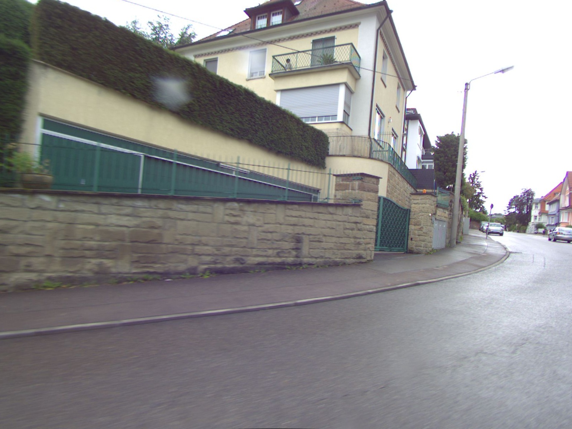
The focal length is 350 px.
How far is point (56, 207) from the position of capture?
6751 millimetres

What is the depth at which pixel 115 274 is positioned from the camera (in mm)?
7192

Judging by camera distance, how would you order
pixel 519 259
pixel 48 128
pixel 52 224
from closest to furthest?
pixel 52 224 < pixel 48 128 < pixel 519 259

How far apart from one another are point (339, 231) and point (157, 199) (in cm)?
550

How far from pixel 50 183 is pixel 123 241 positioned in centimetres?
235

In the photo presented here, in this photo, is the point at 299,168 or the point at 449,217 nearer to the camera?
the point at 299,168

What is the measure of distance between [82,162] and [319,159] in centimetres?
1122

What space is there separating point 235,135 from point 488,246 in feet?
47.1

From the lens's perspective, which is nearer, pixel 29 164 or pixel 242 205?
pixel 29 164

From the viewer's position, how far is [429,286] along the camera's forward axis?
27.3 feet

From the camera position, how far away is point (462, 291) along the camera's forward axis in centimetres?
796

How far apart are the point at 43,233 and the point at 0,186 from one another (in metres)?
1.08

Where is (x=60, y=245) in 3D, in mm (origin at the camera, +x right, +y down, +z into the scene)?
(-4391, 587, 6771)

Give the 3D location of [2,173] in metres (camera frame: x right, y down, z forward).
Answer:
(-5.75, -0.80, 7.03)

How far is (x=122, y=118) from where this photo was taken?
9.15 m

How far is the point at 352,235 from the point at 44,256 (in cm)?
817

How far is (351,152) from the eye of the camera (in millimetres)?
20193

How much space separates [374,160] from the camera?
17.7 meters

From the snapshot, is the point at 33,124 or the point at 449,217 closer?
the point at 33,124

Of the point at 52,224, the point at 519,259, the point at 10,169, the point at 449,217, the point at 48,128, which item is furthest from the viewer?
the point at 449,217

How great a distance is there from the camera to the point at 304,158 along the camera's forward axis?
1639cm

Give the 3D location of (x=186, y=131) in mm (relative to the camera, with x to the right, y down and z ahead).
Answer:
(-3071, -2469, 10830)

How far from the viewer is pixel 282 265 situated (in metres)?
9.43
